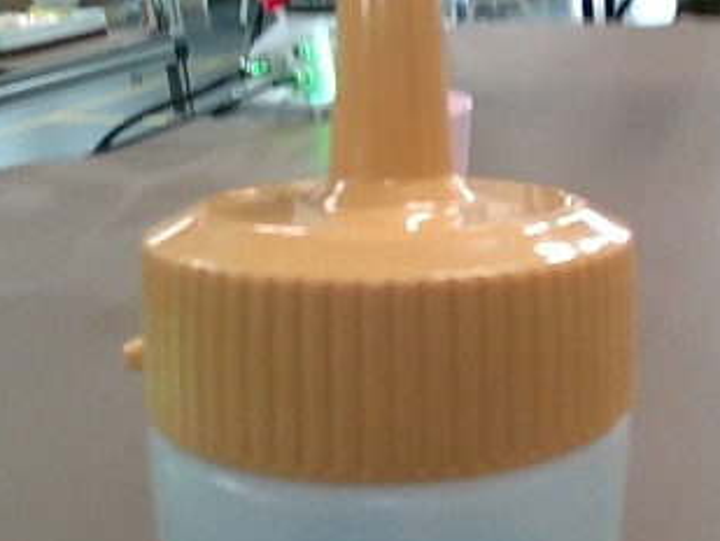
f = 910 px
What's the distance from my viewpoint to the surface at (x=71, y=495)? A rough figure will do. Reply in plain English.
42 cm.
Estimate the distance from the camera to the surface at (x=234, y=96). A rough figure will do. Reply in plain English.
The surface at (x=234, y=96) sits about 112 cm away.
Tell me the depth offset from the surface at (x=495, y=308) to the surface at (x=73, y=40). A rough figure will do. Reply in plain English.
by 188 cm
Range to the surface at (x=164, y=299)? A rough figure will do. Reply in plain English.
9 cm from the camera.
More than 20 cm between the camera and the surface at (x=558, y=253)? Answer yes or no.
No.
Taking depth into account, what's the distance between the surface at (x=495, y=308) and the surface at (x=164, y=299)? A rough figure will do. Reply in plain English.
I get 3 cm.
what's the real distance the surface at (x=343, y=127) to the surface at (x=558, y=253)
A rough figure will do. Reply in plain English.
Estimated: 3 cm.
